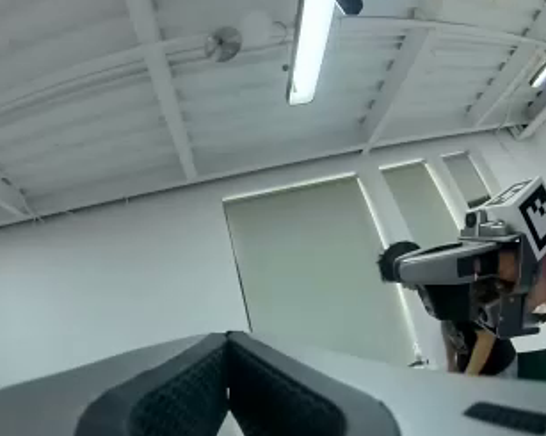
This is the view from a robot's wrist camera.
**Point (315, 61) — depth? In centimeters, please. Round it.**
Around 142 centimeters.

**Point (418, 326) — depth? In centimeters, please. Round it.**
Around 243 centimeters.

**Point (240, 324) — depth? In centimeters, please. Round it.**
Around 214 centimeters.

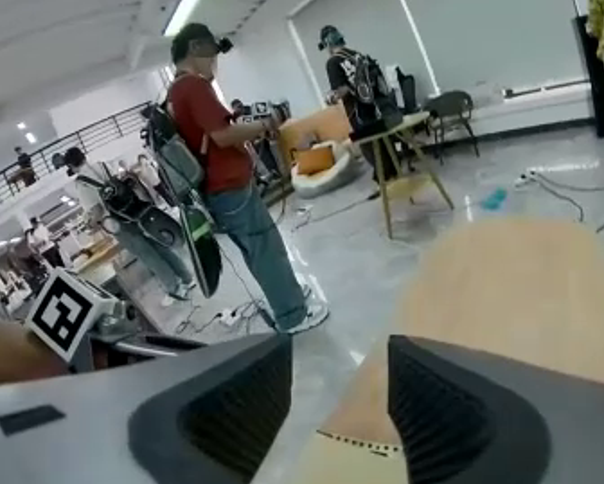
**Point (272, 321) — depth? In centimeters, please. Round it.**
Around 153 centimeters.

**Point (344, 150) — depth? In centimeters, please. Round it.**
Around 339 centimeters.

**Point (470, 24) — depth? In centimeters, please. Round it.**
Around 192 centimeters.

